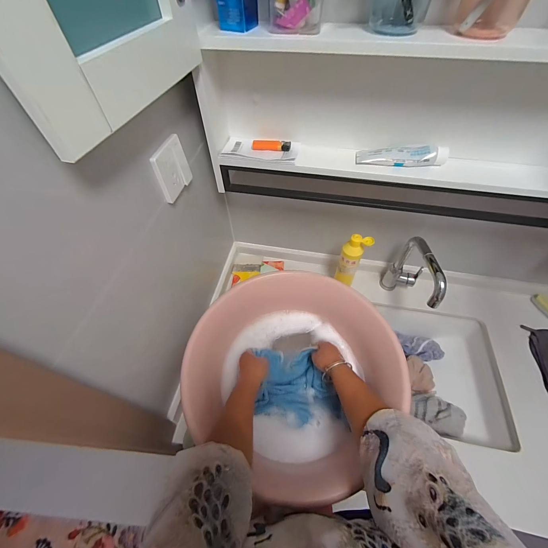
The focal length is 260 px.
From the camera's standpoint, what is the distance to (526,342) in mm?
704

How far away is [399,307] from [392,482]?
556 millimetres

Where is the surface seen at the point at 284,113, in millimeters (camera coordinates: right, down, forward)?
(22, -354, 578)

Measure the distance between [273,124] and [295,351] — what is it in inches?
21.26

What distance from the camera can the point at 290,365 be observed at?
648mm

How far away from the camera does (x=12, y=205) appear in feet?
0.823

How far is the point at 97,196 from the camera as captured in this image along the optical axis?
325 millimetres

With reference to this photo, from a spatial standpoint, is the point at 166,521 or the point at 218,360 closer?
the point at 166,521

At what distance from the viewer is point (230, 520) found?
11.96 inches

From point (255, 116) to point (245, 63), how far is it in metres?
0.093

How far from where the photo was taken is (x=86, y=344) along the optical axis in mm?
343

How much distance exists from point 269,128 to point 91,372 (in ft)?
1.879

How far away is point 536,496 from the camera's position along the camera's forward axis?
1.768 ft

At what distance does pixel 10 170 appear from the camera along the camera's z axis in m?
0.247

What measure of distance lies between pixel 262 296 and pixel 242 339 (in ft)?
0.385

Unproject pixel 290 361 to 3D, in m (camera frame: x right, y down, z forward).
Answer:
(0.041, 0.217, 0.651)

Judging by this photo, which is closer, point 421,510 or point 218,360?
point 421,510

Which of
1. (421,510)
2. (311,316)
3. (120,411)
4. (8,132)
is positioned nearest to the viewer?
(8,132)

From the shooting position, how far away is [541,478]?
54.5 cm

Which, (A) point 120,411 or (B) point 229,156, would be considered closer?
(A) point 120,411

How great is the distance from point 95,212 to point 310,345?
1.752 ft

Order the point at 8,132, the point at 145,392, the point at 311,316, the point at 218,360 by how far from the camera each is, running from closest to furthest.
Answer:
1. the point at 8,132
2. the point at 145,392
3. the point at 218,360
4. the point at 311,316

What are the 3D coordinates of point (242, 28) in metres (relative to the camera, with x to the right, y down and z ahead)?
(-0.047, -0.368, 0.393)
